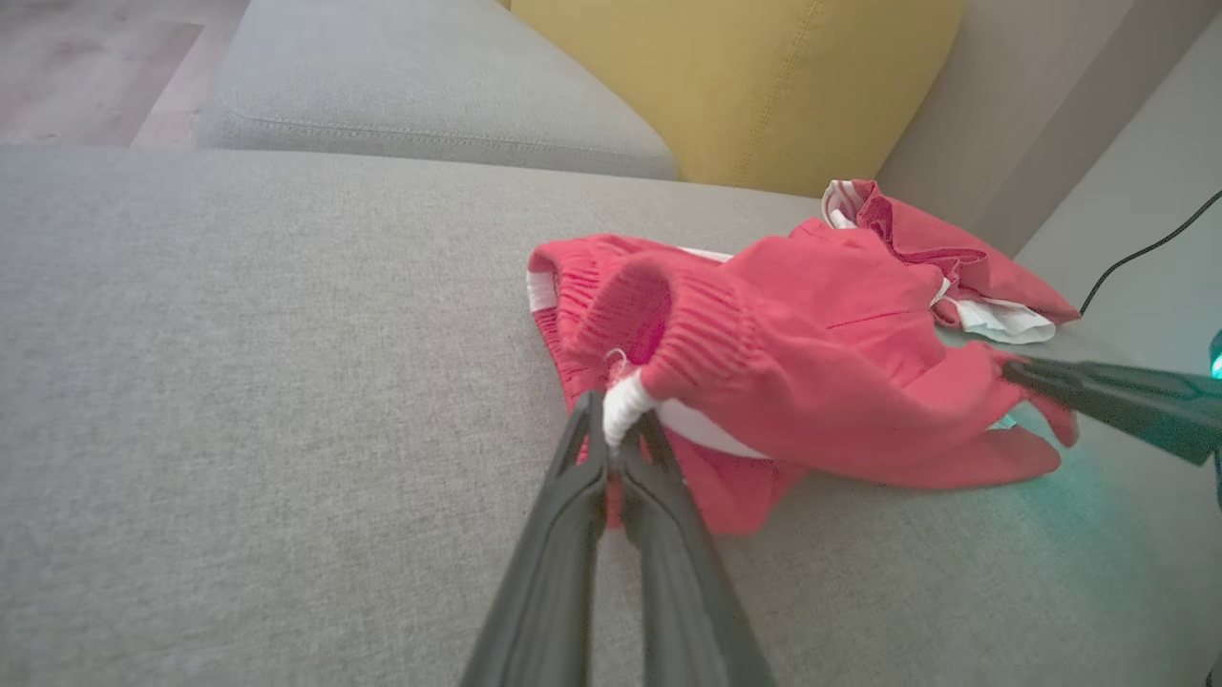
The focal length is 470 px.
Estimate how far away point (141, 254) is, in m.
0.194
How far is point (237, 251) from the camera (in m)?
0.209
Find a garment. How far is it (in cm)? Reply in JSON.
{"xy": [999, 303], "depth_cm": 35.0}
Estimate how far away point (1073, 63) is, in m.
0.536
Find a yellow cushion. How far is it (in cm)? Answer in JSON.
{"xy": [778, 84], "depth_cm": 57.3}
